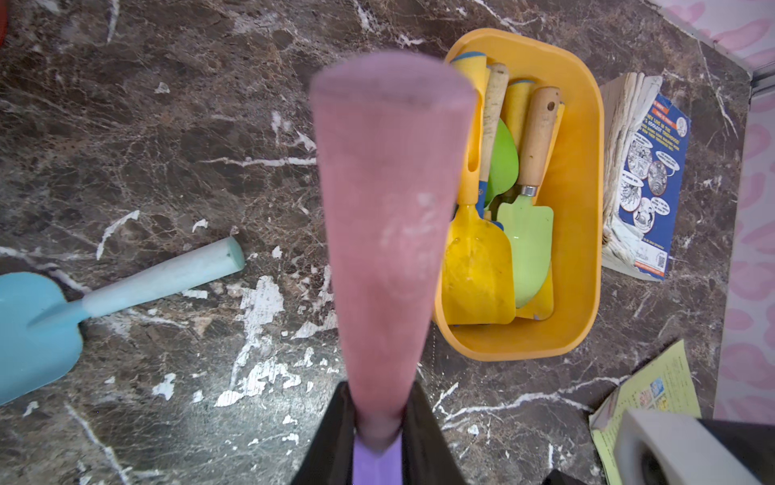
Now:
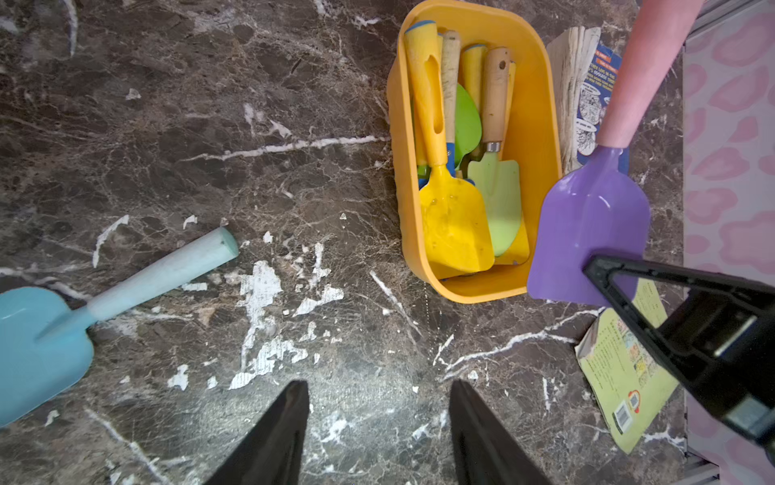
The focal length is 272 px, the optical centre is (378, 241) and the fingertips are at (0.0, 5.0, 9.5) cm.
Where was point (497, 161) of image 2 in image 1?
[530, 206]
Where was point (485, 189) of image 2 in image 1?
[514, 234]
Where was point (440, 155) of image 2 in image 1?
[470, 194]
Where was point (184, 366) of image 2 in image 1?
[172, 375]
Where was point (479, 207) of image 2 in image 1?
[505, 254]
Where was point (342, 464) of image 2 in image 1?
out of view
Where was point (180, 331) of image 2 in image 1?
[173, 338]
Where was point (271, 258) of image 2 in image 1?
[277, 274]
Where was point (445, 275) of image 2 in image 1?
[457, 321]
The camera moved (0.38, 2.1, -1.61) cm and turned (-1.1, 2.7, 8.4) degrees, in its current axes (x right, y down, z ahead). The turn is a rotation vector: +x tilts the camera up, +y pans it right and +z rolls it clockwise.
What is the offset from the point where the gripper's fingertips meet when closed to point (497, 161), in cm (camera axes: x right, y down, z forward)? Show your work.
Match in image 1: (530, 206)
Lens distortion: small, but non-square pixels can throw off triangulation
Depth: about 28.8 cm
Right of the camera: about 12.6 cm
Down from the camera: about -7.9 cm
Offset = (right, down, depth) - fingertips = (12.6, -7.9, 28.8) - (0.0, 5.0, 9.5) = (12.6, -12.9, 19.3) cm
Would closing now pinch that exact spot? no
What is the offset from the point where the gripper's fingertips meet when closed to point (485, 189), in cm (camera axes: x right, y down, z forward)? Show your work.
Match in image 1: (514, 234)
Lens distortion: small, but non-square pixels can throw off triangulation
Depth: about 28.3 cm
Right of the camera: about 11.2 cm
Down from the camera: about -5.1 cm
Offset = (right, down, depth) - fingertips = (11.2, -5.1, 28.3) - (0.0, 5.0, 9.5) = (11.2, -10.1, 18.8) cm
Would closing now pinch that exact spot? no
